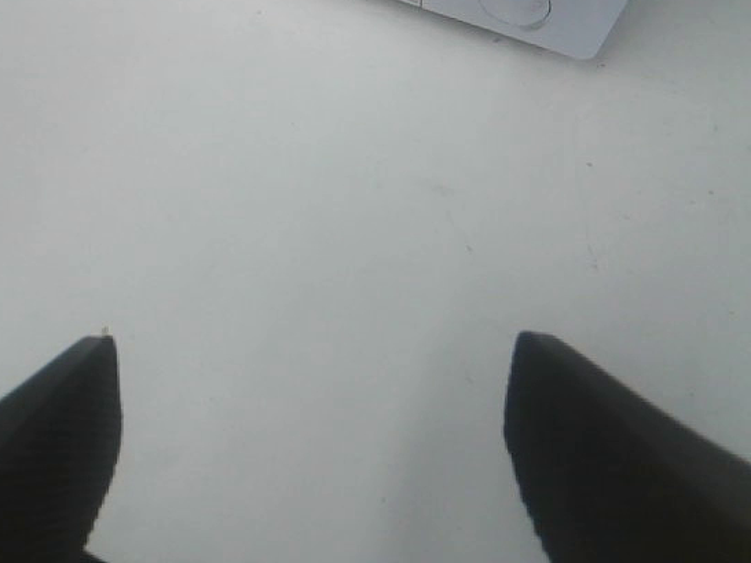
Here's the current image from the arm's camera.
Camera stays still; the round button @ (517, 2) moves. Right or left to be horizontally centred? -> left
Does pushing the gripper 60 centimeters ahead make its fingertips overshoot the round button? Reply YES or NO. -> YES.
